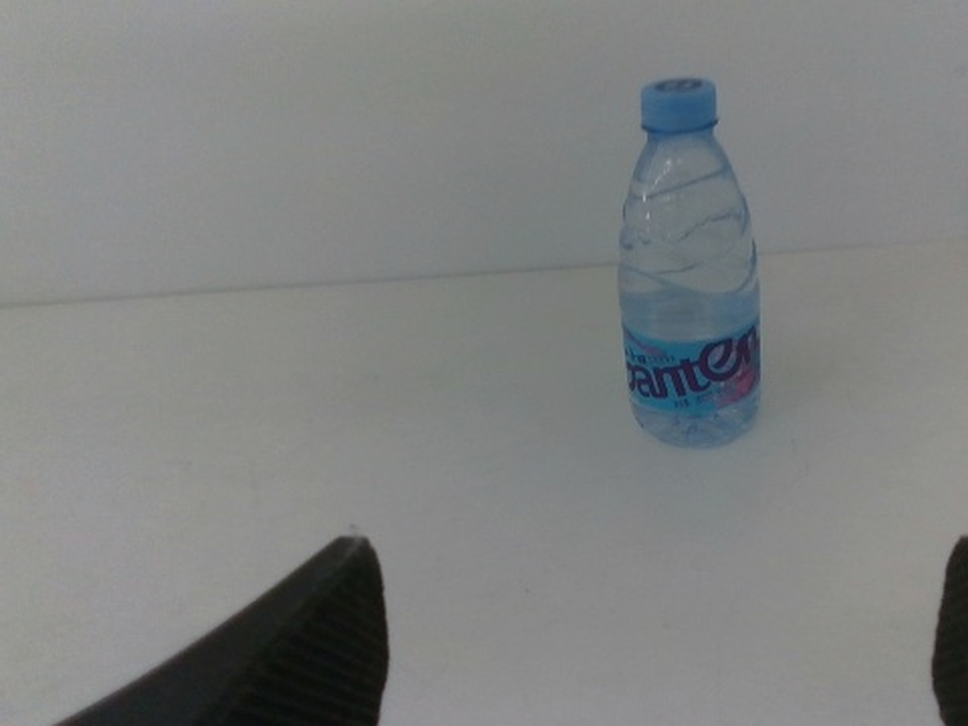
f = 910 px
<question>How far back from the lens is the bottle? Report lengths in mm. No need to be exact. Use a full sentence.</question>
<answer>The depth of the bottle is 394 millimetres.</answer>
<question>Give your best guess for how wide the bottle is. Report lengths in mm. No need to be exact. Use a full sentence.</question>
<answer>From the image, the width of the bottle is estimated at 62 millimetres.</answer>
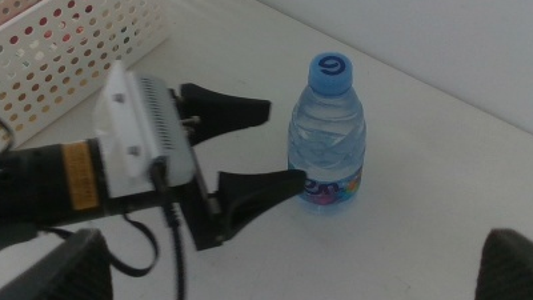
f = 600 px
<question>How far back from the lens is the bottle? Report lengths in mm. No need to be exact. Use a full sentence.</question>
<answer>The depth of the bottle is 458 millimetres.</answer>
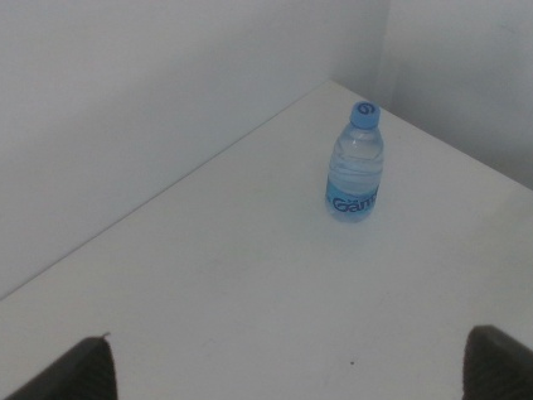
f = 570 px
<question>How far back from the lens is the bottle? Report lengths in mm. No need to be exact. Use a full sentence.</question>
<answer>The depth of the bottle is 642 millimetres.</answer>
